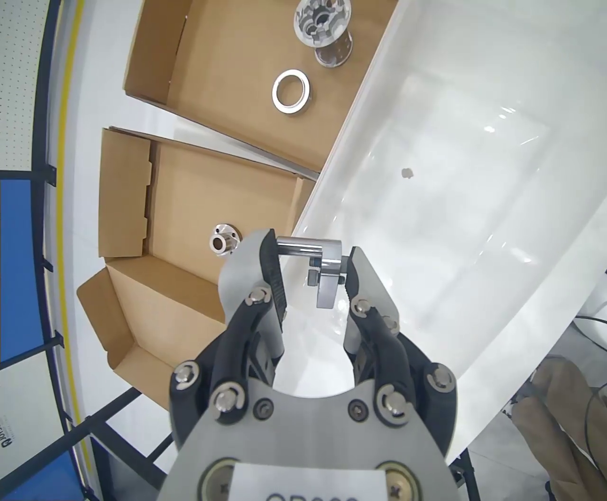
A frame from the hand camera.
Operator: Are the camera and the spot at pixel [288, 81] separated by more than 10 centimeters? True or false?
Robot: true
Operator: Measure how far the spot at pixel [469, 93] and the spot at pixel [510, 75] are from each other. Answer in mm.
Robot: Around 42 millimeters.
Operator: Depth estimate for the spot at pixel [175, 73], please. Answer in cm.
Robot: Looks like 30.6 centimeters.
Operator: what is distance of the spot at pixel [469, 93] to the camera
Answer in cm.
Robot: About 21.7 centimeters.
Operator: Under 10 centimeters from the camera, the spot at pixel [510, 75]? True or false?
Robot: false
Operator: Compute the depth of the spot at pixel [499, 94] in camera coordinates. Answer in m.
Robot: That's 0.209 meters.
